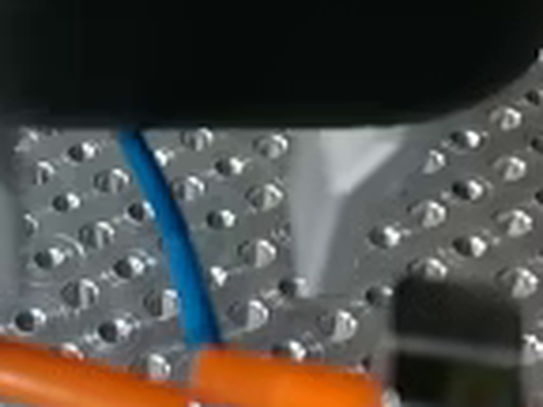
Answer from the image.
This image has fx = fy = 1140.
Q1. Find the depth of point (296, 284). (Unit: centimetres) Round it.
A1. Roughly 27cm.

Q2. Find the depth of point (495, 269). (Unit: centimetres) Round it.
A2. Roughly 28cm.

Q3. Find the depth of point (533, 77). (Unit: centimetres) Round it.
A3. Roughly 34cm.

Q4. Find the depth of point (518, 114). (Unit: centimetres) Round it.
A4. Roughly 33cm.

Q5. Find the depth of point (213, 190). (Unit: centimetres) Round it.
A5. Roughly 29cm.

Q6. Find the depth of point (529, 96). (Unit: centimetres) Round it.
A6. Roughly 33cm.

